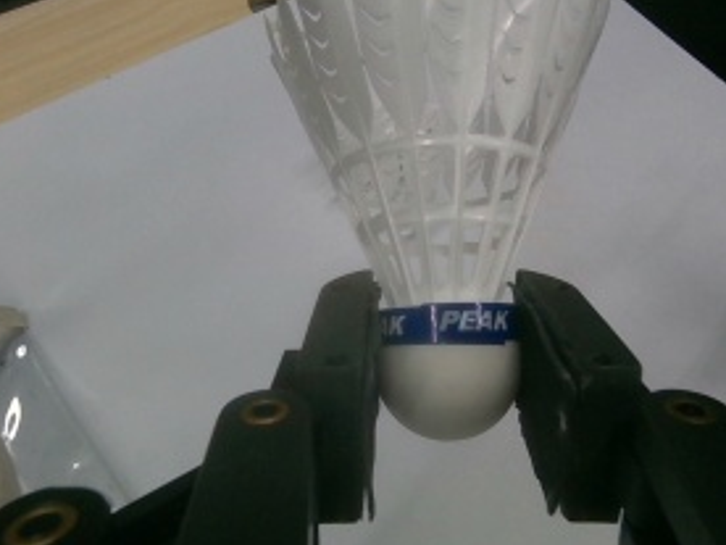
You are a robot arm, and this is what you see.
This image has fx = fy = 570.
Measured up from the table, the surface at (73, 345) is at 0.0 inches.
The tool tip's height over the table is 7.9 inches.
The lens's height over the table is 12.0 inches.
